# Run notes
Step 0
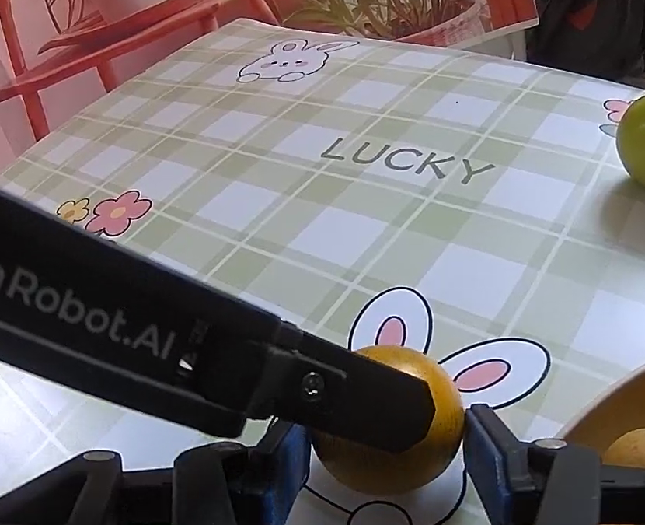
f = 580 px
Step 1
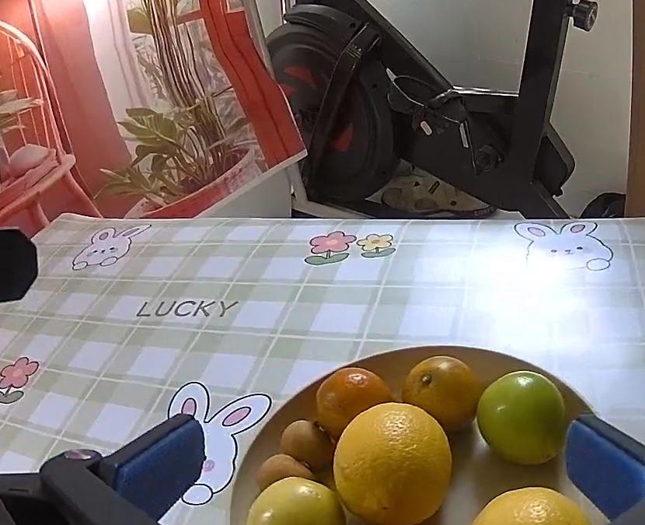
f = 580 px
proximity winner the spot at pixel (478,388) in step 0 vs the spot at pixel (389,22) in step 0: The spot at pixel (478,388) in step 0
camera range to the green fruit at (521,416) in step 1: 26.0 centimeters
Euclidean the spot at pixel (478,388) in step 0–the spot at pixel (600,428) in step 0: 5.1 centimeters
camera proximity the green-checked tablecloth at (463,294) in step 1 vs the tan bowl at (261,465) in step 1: The tan bowl
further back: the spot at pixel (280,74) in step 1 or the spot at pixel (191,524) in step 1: The spot at pixel (280,74) in step 1
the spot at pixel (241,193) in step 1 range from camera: 126.0 centimeters
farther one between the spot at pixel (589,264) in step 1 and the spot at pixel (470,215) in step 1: The spot at pixel (470,215) in step 1
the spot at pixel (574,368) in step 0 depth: 17.8 centimeters
